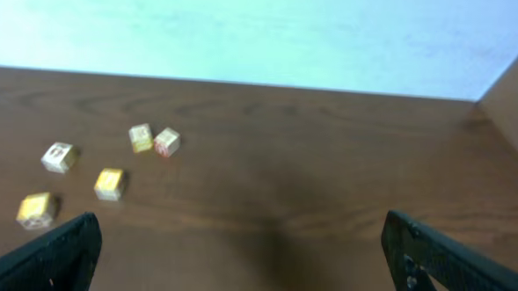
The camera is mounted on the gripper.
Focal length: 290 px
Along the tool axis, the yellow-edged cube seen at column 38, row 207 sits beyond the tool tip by 0.229 meters.
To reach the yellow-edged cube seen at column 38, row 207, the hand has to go left.
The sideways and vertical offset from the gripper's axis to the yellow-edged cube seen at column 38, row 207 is 0.266 meters left and 0.179 meters down.
